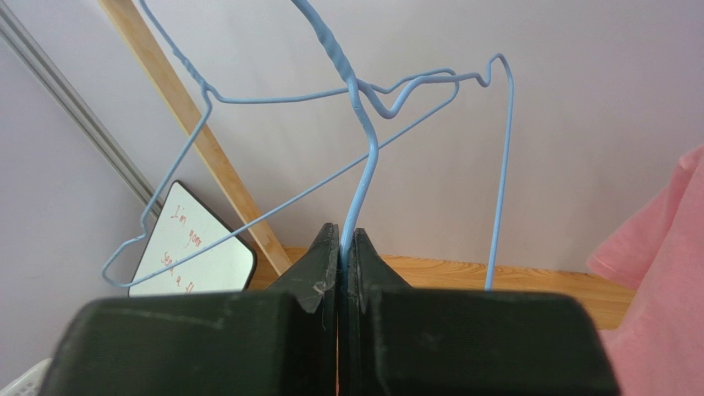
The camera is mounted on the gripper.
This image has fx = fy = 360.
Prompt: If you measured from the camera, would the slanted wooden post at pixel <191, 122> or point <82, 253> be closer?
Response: That would be the slanted wooden post at pixel <191, 122>.

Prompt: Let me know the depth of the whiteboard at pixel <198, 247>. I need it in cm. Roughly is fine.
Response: Estimated at 66 cm.

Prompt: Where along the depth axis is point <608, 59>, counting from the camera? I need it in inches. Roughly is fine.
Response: Roughly 14 in.

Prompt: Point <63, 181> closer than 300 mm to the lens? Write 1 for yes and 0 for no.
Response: 0

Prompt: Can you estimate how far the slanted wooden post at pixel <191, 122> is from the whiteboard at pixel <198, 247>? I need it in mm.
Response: Best guess: 350 mm.

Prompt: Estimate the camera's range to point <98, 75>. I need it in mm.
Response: Roughly 670 mm.

